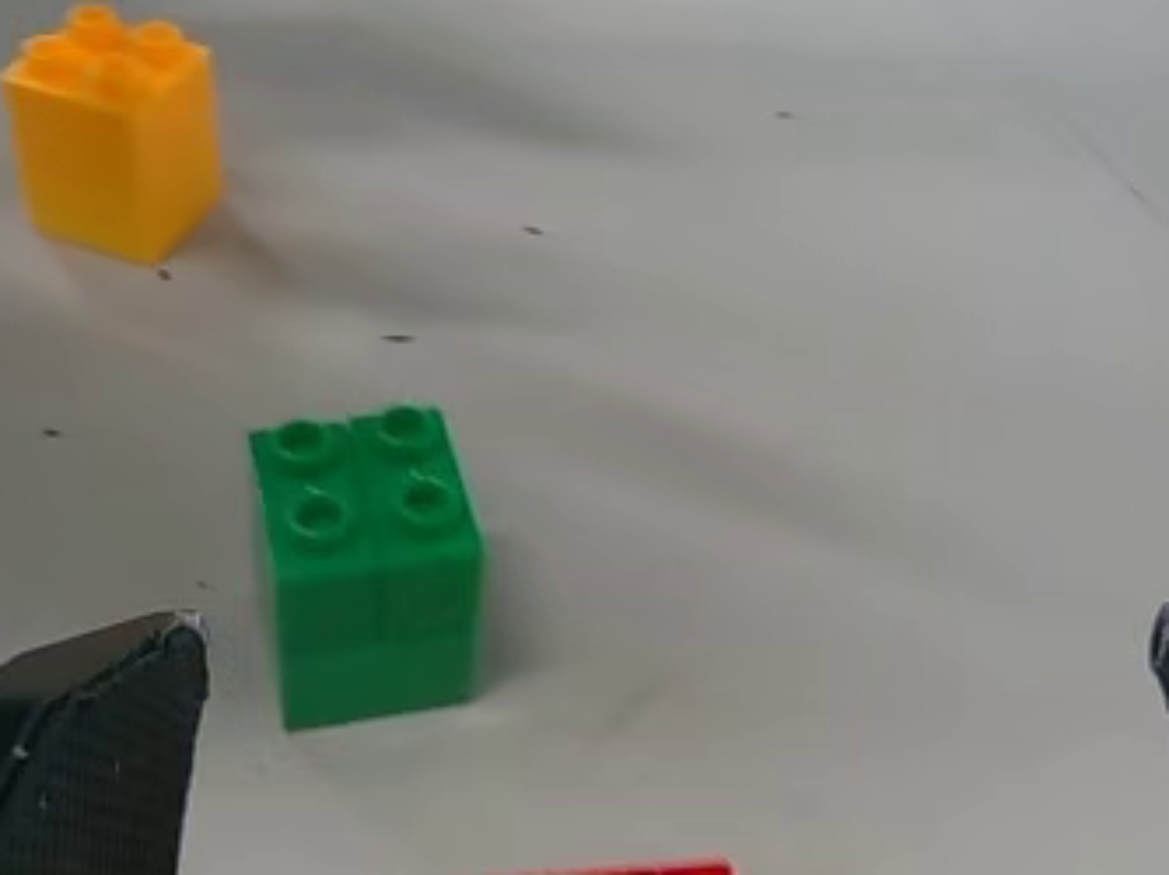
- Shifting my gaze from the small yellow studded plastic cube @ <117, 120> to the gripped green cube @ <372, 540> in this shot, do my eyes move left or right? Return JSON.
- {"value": "right"}
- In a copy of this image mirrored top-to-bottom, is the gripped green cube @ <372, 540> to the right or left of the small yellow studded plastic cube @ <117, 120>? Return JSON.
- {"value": "right"}
